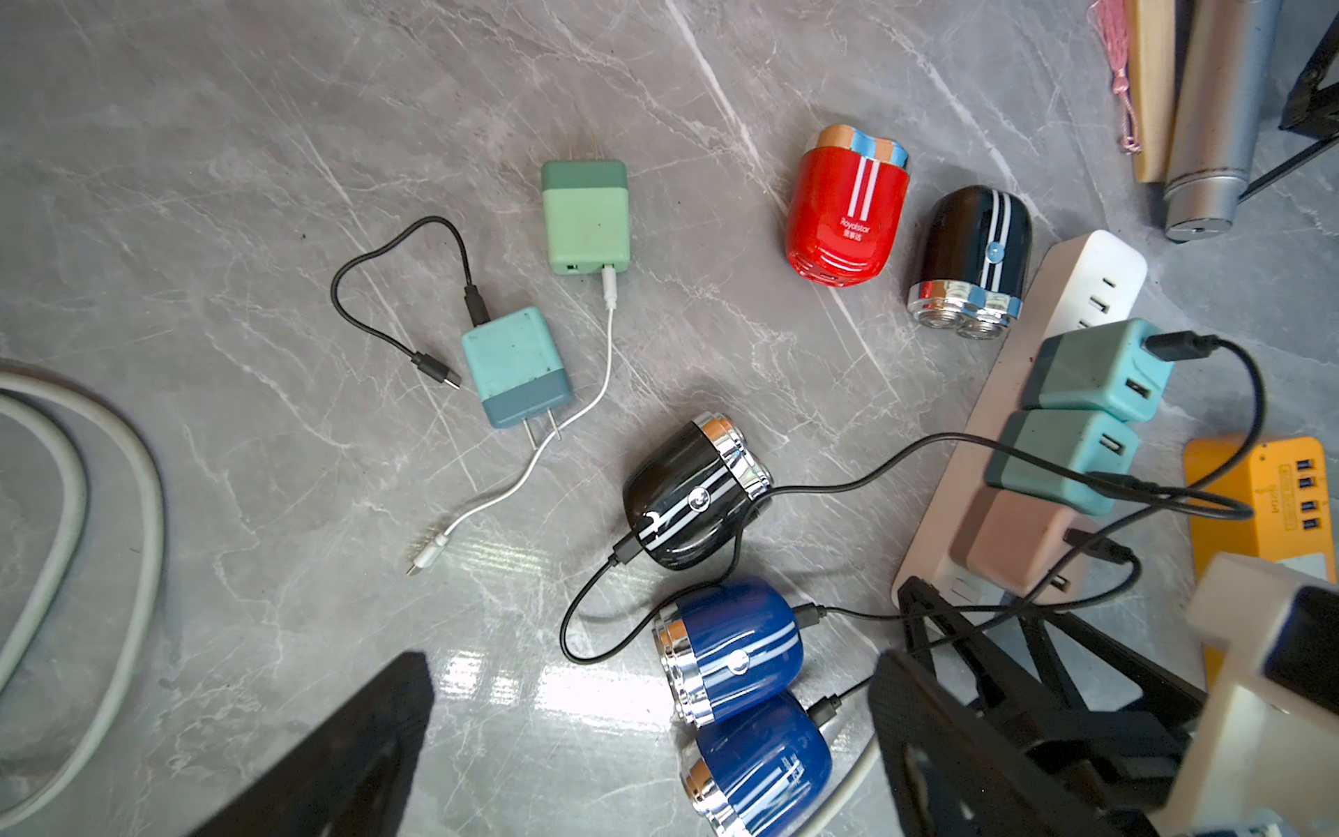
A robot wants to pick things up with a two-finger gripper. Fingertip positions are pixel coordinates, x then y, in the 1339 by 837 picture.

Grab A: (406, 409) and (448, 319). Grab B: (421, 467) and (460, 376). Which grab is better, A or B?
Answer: A

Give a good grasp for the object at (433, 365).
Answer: [[399, 381], [432, 328]]

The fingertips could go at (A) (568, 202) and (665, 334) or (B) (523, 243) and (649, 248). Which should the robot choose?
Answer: B

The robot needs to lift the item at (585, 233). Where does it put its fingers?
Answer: [[527, 247], [647, 248]]

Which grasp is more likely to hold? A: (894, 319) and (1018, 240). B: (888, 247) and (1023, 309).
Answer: A

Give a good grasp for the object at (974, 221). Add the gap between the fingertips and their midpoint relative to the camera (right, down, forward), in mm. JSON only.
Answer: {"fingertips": [[909, 342], [953, 181]], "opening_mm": 89, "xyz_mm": [155, -79, 262]}

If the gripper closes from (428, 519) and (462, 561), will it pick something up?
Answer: Yes

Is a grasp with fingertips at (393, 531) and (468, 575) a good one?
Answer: Yes

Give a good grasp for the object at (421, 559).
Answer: [[402, 508], [480, 573]]

